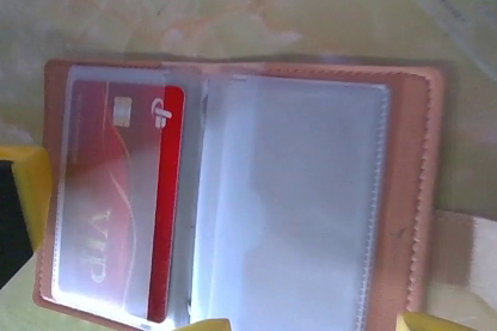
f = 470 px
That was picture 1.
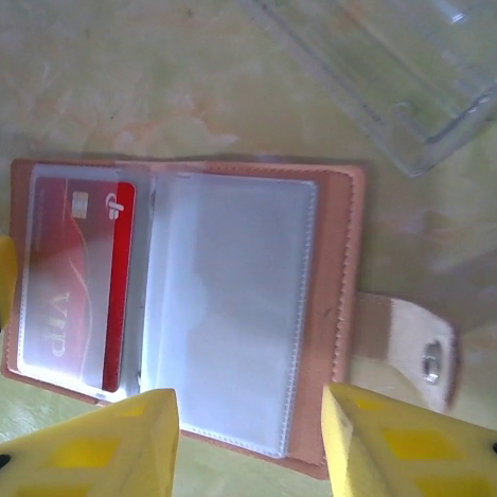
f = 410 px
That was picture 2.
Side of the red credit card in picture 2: left.
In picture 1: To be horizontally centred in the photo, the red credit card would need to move right.
